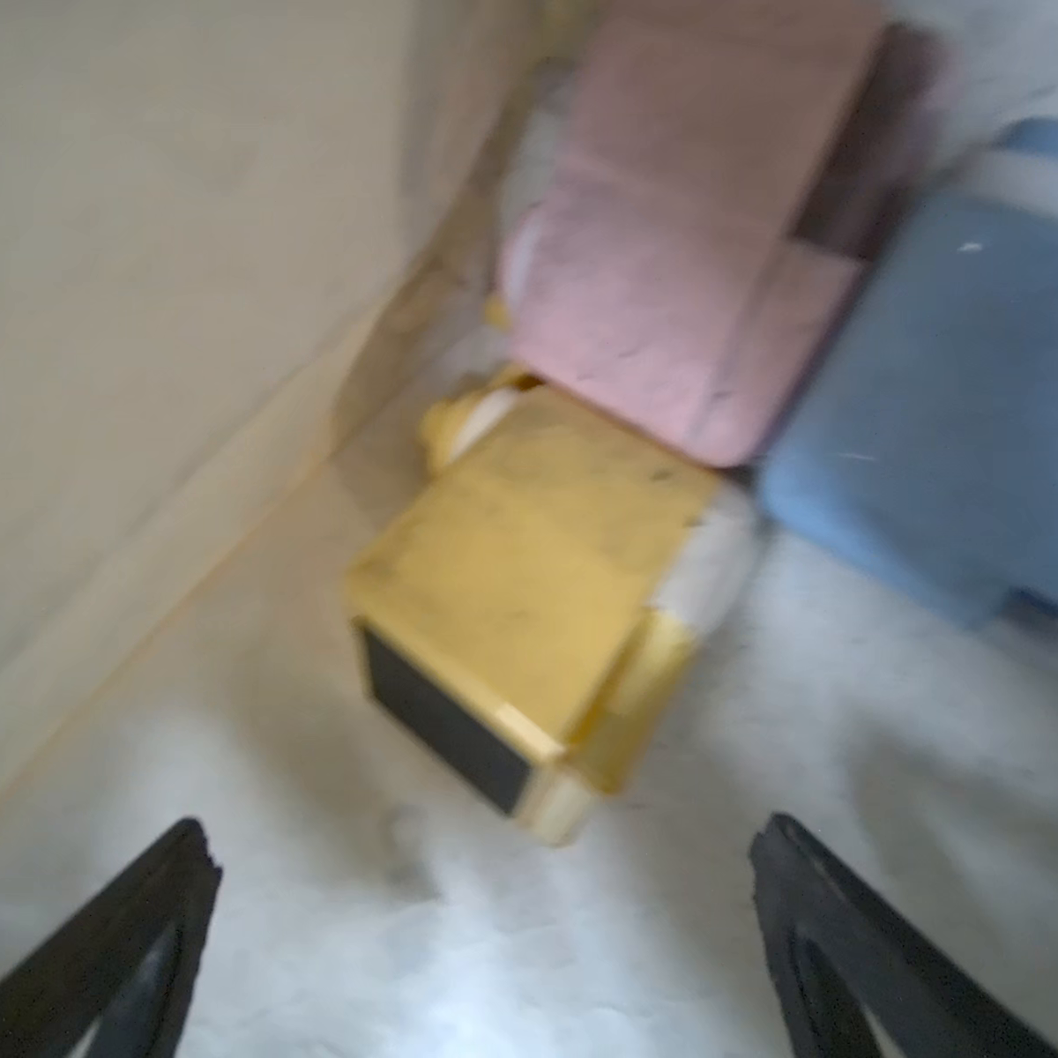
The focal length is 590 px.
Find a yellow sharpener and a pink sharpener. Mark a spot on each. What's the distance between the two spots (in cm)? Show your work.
Yellow sharpener: pixel (510, 588), depth ~ 13.0 cm
Pink sharpener: pixel (665, 266), depth ~ 13.5 cm
Offset in the image plane ~ 7.7 cm
Depth offset = 13.5 - 13.0 = 0.5 cm
Distance = sqrt(offset in the image plane**2 + depth offset**2) = sqrt(7.7**2 + 0.5**2) = 7.7 cm
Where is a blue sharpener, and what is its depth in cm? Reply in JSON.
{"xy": [1057, 438], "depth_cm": 10.9}
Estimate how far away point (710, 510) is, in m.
0.144
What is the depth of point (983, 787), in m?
0.131
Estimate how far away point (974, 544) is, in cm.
11.9
